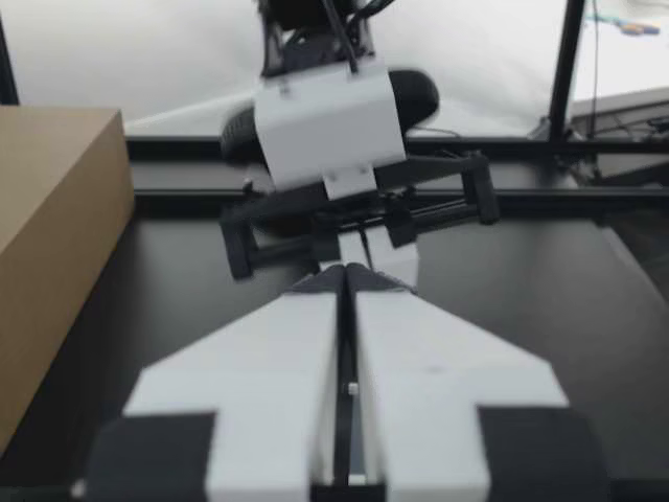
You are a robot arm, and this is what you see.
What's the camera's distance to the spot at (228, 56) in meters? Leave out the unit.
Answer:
1.004
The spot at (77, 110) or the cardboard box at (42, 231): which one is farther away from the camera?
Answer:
spot at (77, 110)
